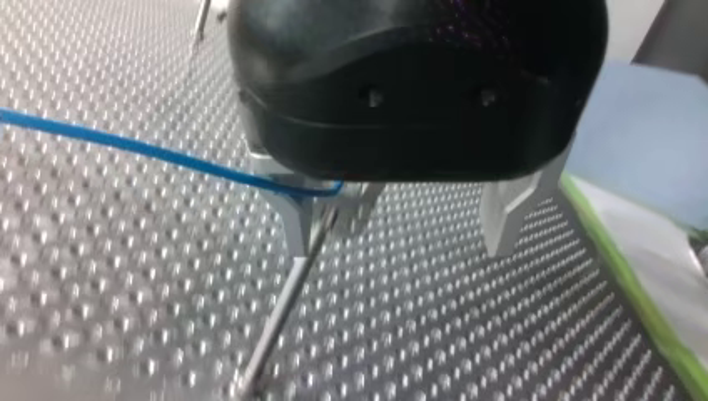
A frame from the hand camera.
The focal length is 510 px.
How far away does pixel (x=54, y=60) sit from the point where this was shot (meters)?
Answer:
approximately 0.435 meters
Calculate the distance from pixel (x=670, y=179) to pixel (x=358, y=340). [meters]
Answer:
approximately 0.959 meters
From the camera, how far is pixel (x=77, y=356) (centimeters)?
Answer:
approximately 23.5 centimeters
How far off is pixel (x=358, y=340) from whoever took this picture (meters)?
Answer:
approximately 0.321 meters
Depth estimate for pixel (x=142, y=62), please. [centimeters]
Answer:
approximately 50.7 centimeters
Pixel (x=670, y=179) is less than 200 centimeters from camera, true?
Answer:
yes
